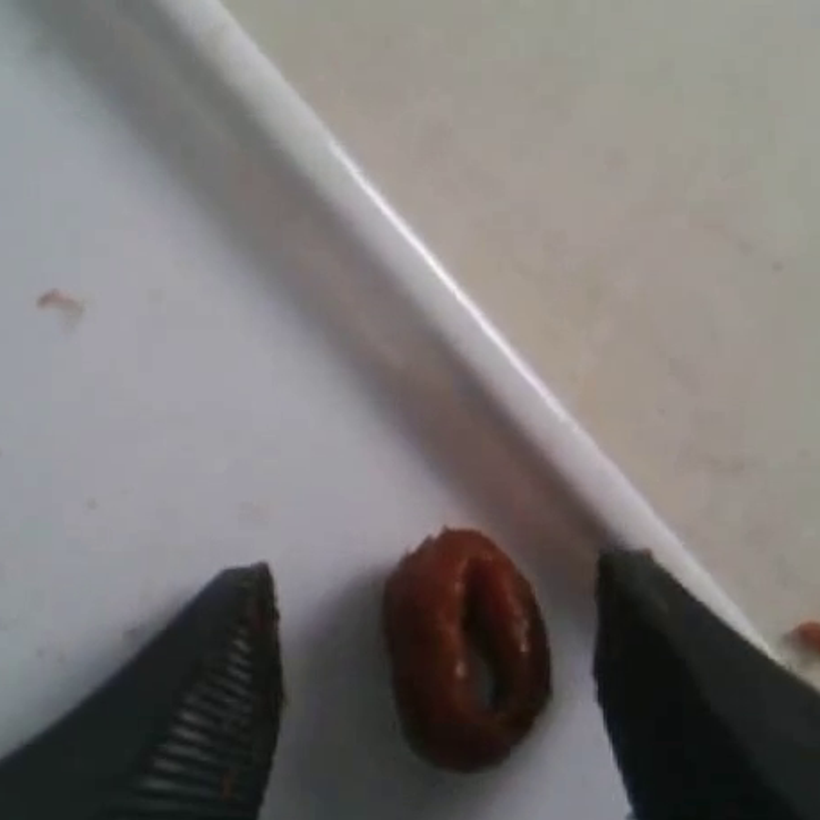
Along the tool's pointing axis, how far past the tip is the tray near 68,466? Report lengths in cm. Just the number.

1.1

